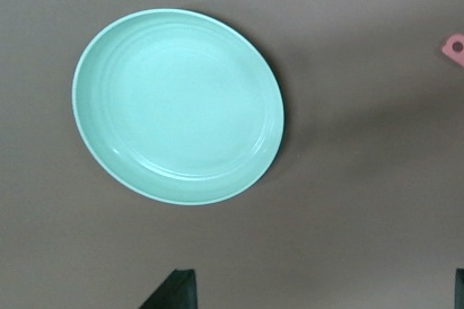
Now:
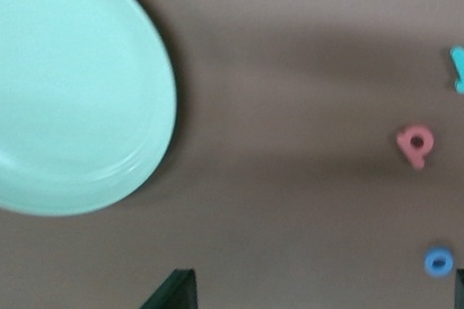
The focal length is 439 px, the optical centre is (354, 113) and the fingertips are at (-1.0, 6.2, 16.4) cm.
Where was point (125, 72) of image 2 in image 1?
[235, 81]
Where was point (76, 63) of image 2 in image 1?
[200, 88]
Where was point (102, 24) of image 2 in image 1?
[208, 52]
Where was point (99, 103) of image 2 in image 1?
[225, 111]
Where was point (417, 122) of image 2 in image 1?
[452, 32]
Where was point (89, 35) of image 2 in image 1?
[203, 64]
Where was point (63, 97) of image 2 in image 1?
[199, 116]
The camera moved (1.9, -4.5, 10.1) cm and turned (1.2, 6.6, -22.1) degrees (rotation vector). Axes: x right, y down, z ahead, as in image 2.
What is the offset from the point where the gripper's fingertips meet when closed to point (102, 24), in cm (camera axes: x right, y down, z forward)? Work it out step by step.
Same point in image 1: (208, 52)
Lens distortion: small
Corrected for the turn = (208, 52) rotated by (-1.2, -6.6, 22.1) degrees = (185, -3)
Disparity in x = 185 − 102 = 83 px
Pixels from centre = 185 − 354 = -169 px
Depth = (focal length × move right − pixels from centre × move ahead) / disparity = (439 × 1.9 − (-169) × 10.1) / 83 = (834.1 − (-1706.9)) / 83 = 2541 / 83 = 30.6 cm
Right of the camera ≈ -17.8 cm
Down from the camera ≈ -6.3 cm
From the fingertips = (right, down, depth) − fingertips = (-17.8, -6.3, 30.6) − (-1.0, 6.2, 16.4) = (-16.8, -12.5, 14.2) cm
Between the fingers? no
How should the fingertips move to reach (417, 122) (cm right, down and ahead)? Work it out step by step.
Same point in image 1: (452, 32)
Lens distortion: small
Corrected for the turn = (452, 32) rotated by (-1.2, -6.6, 22.1) degrees = (422, 75)
Disparity in y = 75 − 122 = -47 px
Pixels from centre = 75 − 113 = -38 px
Depth = (focal length × move down − pixels from centre × move ahead) / disparity = (439 × (-4.5) − (-38) × 10.1) / (-47) = (-1975.5 − (-383.8)) / (-47) = -1591.7 / (-47) = 33.9 cm
Right of the camera = (x − centre x) × depth / focal length = (417 − 354) × 33.9 / 439 = 4.9 cm
Down from the camera = (y − centre y) × depth / focal length = (122 − 113) × 33.9 / 439 = 0.7 cm
From the fingertips = (right, down, depth) − fingertips = (4.9, 0.7, 33.9) − (-1.0, 6.2, 16.4) = (5.9, -5.5, 17.5) cm
Between the fingers? no
